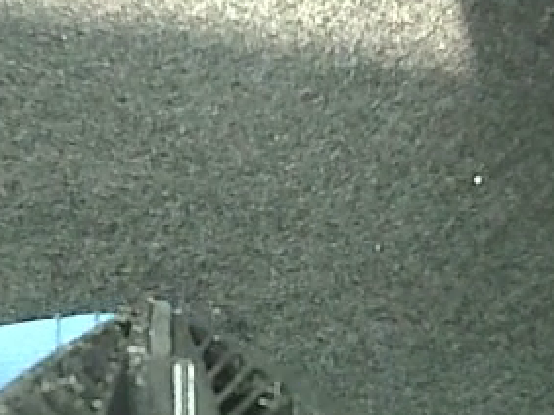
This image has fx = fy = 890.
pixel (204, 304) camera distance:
15.4 cm
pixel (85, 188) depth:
15.2 cm
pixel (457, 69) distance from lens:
14.8 cm
